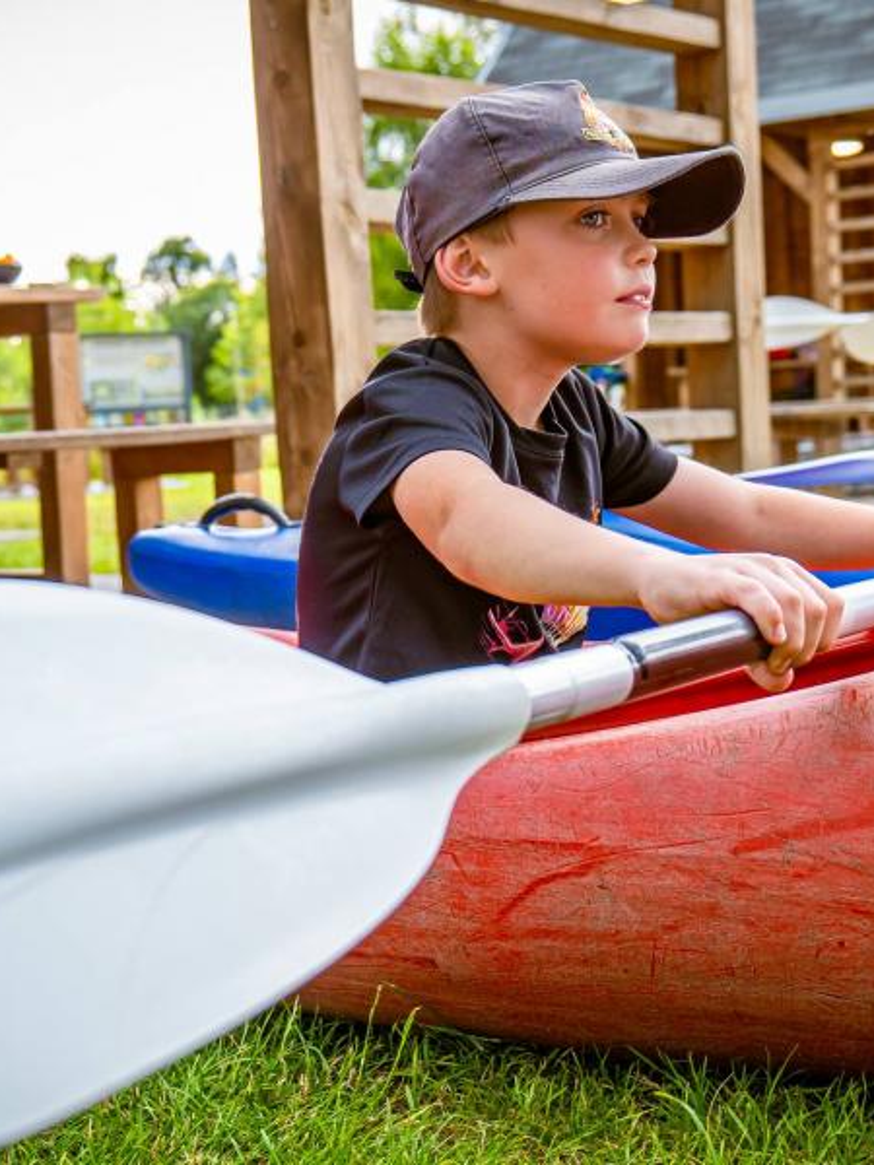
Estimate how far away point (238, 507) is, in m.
3.707
